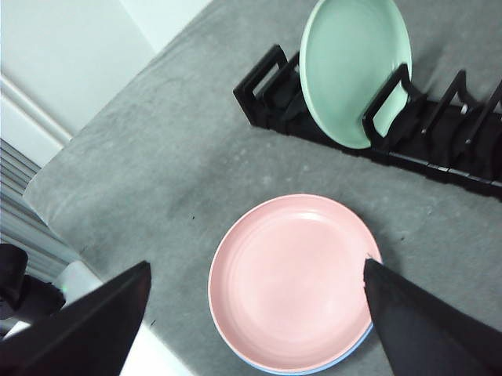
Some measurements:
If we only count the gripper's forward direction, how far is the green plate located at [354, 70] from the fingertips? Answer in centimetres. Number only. 38.0
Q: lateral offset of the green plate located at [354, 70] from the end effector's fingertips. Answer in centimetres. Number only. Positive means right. 12.7
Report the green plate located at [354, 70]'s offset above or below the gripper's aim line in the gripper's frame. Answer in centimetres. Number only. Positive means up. 4.6
